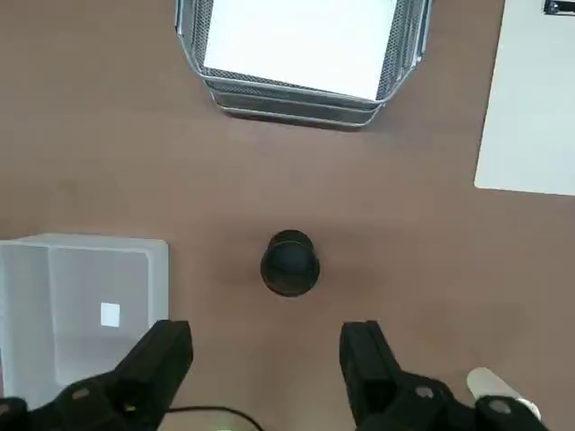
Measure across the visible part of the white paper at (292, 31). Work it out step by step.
Actual size ≈ 21.1 cm
Endpoints: (211, 16), (385, 50)
Size in pixels = √((385 − 211)² + (50 − 16)²) = 177 px
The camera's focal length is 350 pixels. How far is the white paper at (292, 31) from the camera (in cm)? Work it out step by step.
Depth = focal length × actual size / size in pixels = 350 × 21.1 / 177 = 41.7 cm
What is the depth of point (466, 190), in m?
0.599
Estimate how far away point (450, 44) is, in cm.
56.0
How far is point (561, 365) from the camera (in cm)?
65.8
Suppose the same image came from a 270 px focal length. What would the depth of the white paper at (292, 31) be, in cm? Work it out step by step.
Depth = focal length × actual size / size in pixels = 270 × 21.1 / 177 = 32.2 cm
